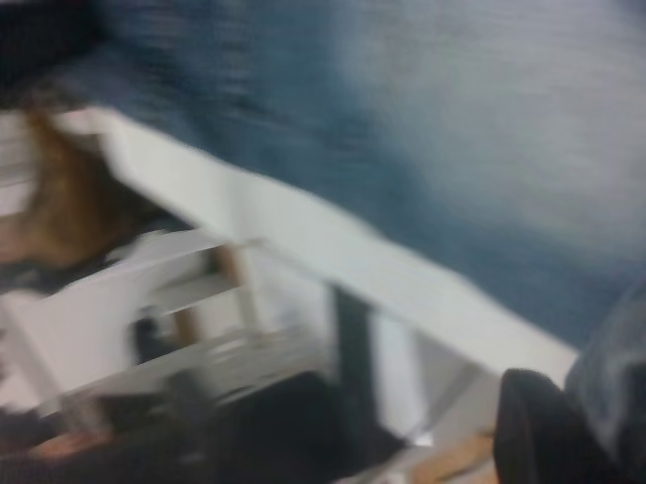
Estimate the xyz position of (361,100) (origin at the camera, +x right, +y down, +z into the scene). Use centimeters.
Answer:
(2.1, -7.0, 29.4)

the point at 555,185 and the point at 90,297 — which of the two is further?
the point at 90,297

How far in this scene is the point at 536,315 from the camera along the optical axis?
24.5cm

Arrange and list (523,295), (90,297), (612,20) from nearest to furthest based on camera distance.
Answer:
1. (612,20)
2. (523,295)
3. (90,297)

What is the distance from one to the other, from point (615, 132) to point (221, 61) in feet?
0.85

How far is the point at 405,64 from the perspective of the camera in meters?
0.26

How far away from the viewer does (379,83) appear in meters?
0.28

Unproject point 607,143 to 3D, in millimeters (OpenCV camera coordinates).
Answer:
(91, -33, 195)

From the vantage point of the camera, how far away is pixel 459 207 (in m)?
0.26

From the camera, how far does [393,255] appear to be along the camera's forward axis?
32.8 centimetres

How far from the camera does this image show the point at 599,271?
213 mm

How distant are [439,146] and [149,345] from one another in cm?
314.6

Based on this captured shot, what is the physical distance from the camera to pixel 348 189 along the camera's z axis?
32.9cm

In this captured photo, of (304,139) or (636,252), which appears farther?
(304,139)

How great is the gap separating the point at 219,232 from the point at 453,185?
1.100 ft

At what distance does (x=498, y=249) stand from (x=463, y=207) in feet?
0.08

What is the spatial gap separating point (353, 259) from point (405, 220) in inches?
2.98

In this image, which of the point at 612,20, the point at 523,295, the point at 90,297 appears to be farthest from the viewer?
the point at 90,297

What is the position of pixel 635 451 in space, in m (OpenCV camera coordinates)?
(0.054, 0.035, 0.105)

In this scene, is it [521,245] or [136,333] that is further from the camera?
[136,333]

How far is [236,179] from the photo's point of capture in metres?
0.49

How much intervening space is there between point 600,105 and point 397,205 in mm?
120

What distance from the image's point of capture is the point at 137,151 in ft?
2.34
